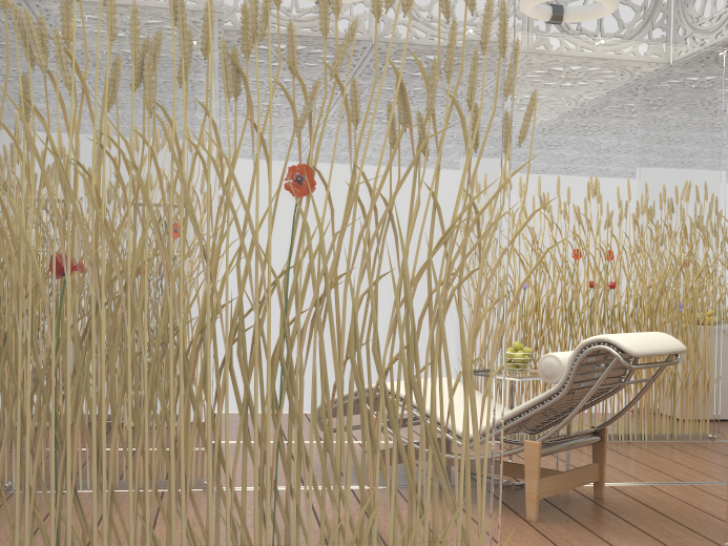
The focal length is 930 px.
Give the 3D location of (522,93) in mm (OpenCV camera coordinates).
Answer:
(1008, -1137, 5897)

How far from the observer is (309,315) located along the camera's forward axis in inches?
75.9

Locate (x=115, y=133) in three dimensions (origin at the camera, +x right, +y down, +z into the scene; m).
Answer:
(-0.50, -0.28, 1.87)

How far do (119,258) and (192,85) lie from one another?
1.24 ft

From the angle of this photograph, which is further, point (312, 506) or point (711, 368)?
point (711, 368)

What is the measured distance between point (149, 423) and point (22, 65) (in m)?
0.75

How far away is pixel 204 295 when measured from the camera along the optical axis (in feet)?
6.22

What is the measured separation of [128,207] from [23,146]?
0.76 ft

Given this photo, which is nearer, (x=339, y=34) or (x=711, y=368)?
(x=339, y=34)

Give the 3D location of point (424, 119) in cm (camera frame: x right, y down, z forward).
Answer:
(13, -32, 197)

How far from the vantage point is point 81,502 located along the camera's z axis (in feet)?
6.10

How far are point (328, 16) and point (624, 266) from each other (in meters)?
4.45

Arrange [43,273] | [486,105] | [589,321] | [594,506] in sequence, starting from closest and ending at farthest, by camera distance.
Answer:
[43,273]
[486,105]
[594,506]
[589,321]

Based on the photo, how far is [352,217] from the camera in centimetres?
194

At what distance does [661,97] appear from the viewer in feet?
19.8

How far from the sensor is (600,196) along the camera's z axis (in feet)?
19.6

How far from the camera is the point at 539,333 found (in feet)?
19.4

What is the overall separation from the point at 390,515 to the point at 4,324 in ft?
2.84

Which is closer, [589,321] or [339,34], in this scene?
[339,34]

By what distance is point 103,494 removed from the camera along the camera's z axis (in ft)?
6.12

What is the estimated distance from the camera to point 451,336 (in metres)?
1.97

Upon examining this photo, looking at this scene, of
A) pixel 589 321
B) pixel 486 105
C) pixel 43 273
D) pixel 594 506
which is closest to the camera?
pixel 43 273

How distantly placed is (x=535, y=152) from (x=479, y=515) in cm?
422
